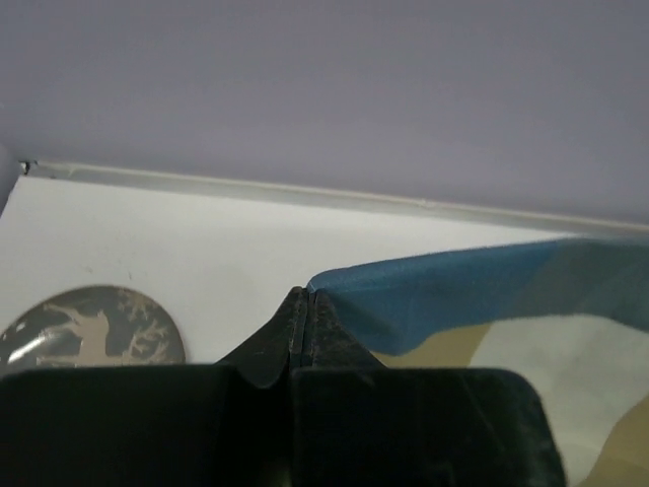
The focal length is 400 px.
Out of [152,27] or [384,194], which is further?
[384,194]

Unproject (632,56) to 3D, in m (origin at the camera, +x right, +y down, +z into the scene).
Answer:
(0.317, -0.201, 0.409)

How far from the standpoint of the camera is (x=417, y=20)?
380mm

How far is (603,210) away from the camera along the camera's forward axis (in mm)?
670

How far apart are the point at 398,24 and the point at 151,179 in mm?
412

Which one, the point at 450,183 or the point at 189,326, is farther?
the point at 450,183

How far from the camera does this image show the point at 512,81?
0.441m

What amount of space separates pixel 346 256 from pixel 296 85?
0.244 meters

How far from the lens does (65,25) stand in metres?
0.395

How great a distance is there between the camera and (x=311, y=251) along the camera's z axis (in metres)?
0.579

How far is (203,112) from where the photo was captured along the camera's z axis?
496 mm

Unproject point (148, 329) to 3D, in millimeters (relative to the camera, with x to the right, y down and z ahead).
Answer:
(-219, 98, 482)

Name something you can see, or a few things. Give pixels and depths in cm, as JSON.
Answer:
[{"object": "grey patterned plate", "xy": [92, 327], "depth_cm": 47.6}]

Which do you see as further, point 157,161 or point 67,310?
point 157,161

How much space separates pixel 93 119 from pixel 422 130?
0.427 metres

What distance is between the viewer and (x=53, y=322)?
1.536ft

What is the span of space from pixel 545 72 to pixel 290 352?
1.556ft

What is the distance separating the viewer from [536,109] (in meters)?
0.476
